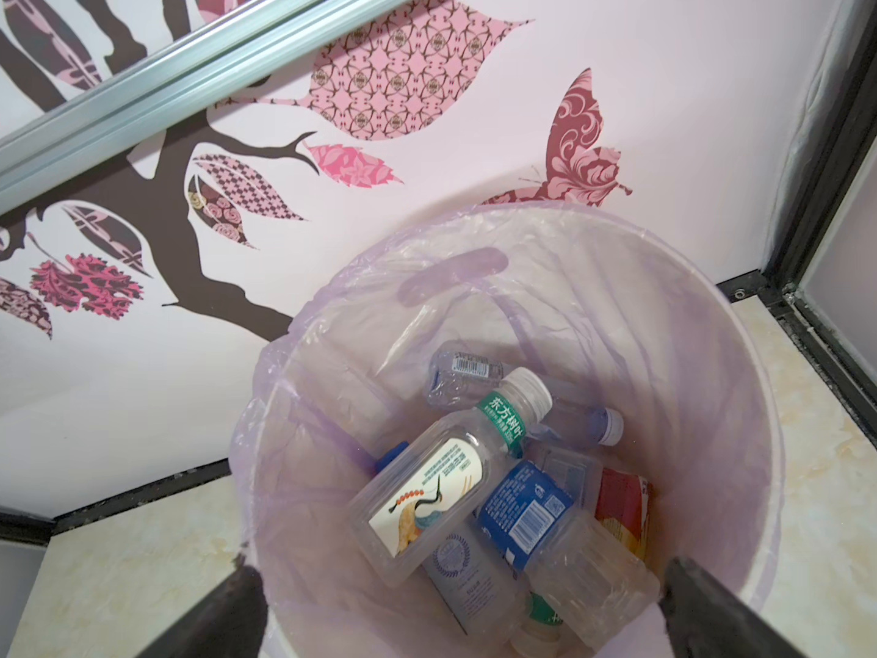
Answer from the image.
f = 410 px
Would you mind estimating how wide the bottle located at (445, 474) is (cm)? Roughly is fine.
6
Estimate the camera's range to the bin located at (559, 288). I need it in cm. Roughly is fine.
30
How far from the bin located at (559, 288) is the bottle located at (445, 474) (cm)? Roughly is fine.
15
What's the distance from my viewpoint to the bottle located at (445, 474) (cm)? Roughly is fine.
27
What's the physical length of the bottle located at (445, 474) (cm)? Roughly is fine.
16
